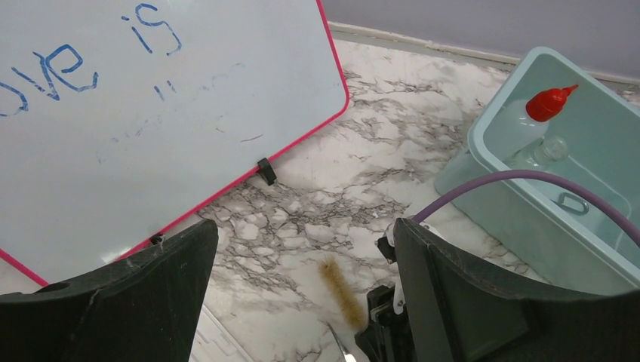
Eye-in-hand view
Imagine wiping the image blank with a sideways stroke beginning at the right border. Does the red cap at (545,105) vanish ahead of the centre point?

yes

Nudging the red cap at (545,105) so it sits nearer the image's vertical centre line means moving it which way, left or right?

left

